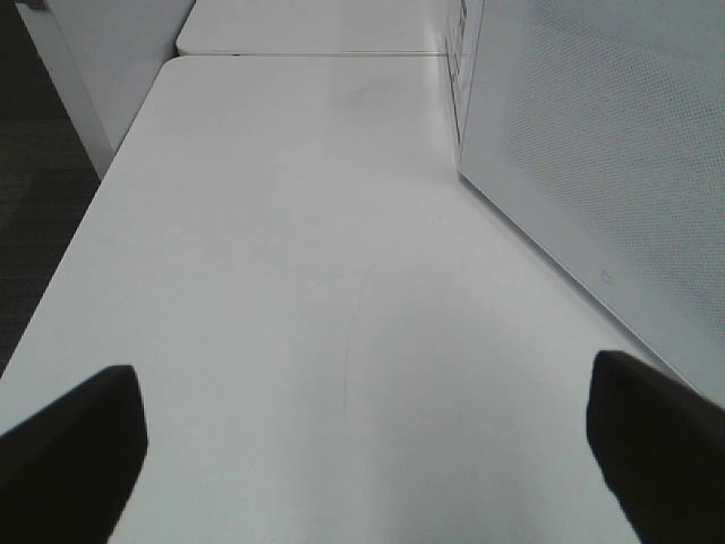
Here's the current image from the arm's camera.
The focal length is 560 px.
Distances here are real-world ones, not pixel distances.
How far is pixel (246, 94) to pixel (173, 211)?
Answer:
20.0 cm
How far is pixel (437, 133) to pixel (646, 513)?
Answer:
52.8 cm
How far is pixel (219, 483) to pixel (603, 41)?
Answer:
36.3 cm
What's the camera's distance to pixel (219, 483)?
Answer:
It's roughly 35.7 cm from the lens.
